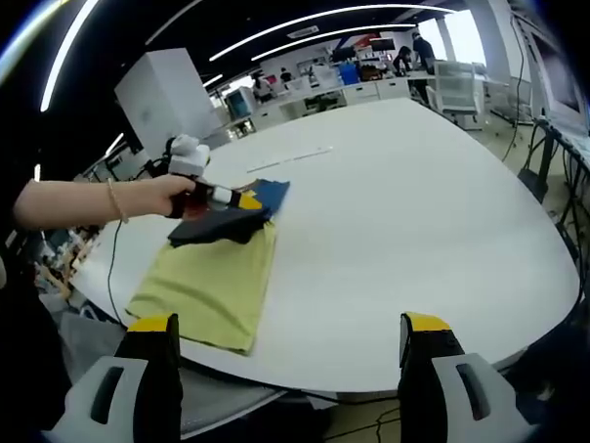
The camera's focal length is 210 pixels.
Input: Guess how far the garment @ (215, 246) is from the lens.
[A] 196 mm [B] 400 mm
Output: B
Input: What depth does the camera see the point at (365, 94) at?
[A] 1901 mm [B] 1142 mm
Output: A
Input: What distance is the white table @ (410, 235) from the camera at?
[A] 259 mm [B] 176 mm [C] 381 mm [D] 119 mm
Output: A
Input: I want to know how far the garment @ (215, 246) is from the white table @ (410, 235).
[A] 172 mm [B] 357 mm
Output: B
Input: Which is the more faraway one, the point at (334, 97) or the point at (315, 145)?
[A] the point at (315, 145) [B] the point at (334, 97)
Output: B
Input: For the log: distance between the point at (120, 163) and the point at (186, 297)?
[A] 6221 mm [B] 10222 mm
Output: A
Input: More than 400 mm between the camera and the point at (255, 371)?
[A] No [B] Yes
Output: A
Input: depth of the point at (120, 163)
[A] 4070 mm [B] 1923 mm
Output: A
